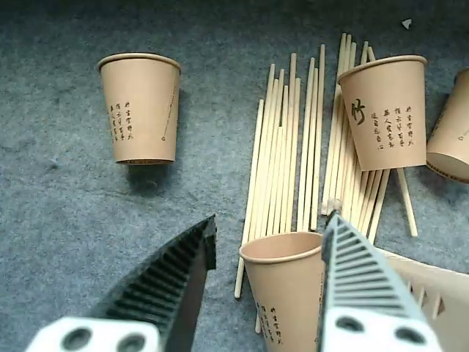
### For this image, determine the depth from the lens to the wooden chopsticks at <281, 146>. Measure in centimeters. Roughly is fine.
34 cm

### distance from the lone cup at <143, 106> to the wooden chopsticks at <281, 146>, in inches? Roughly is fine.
6 in

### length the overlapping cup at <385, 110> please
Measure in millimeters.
94 mm

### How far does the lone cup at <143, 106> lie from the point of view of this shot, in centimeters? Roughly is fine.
28 cm

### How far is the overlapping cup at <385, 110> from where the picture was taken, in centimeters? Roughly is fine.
29 cm

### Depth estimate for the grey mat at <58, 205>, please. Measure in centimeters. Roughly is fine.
32 cm

